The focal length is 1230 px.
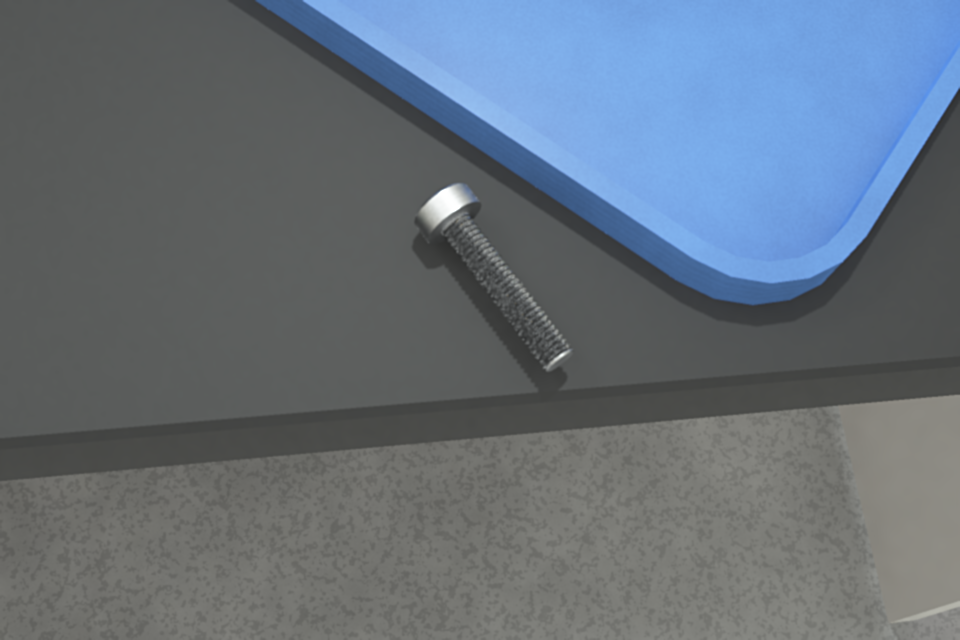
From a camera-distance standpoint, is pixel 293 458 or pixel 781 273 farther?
pixel 293 458

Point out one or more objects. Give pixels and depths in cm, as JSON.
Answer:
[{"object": "bolt", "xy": [489, 269], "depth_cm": 27.8}]

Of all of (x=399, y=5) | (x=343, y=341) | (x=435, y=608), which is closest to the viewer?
(x=343, y=341)

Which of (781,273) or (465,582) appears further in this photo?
(465,582)

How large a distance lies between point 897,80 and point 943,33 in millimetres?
21

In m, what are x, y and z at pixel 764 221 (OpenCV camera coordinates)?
(0.069, -0.024, 0.299)

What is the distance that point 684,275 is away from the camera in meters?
0.290

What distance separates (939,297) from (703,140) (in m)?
0.069

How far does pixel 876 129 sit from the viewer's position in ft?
1.022

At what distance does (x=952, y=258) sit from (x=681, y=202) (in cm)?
6.9

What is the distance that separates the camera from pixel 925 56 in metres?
0.321

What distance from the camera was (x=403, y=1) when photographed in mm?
310

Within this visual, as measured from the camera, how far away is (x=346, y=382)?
0.276 meters

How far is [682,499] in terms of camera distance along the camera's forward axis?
2.963 feet

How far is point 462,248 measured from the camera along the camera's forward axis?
11.02 inches

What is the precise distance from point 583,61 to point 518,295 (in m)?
0.070

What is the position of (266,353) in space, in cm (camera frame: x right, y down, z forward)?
(-4.8, 0.7, 27.6)

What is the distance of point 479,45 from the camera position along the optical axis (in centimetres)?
30.8
